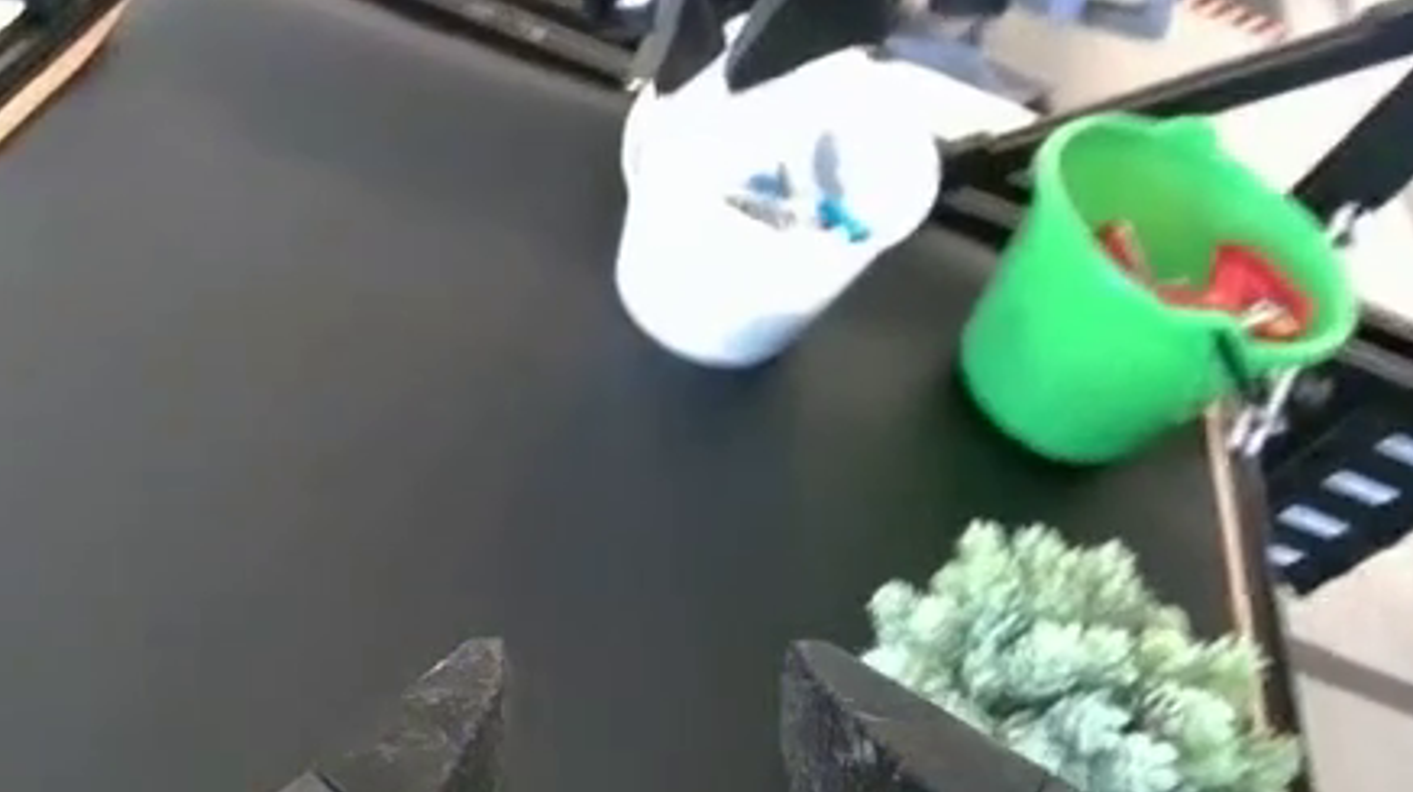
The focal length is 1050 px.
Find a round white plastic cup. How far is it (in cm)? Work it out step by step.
Location: (725, 279)
Edges: (626, 224), (935, 195)
Apparent size = sqrt((935 - 626)^2 + (224 - 195)^2) = 310 px
Real size ≈ 14.9 cm
Depth = focal length * real size / apparent size = 1050 * 14.9 / 310 = 50.5 cm
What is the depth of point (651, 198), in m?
0.504
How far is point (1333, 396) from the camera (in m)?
0.699
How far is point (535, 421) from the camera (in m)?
0.520
